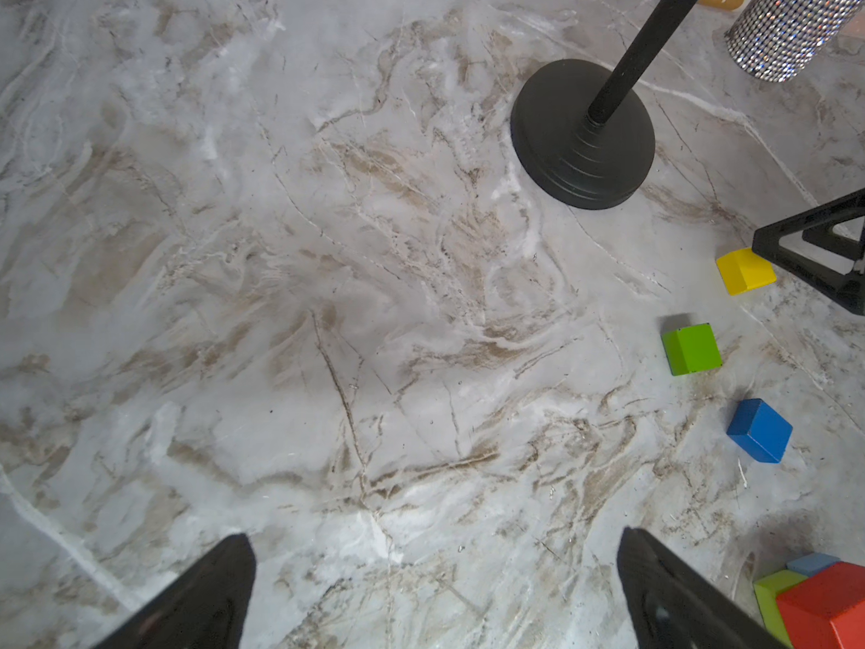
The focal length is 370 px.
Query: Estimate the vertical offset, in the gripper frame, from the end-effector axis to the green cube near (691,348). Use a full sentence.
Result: In the gripper's frame, the vertical correction needed to align with the green cube near (691,348) is 28 mm down.
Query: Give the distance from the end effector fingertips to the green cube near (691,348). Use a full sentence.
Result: Distance from the claw tips to the green cube near (691,348) is estimated at 243 mm.
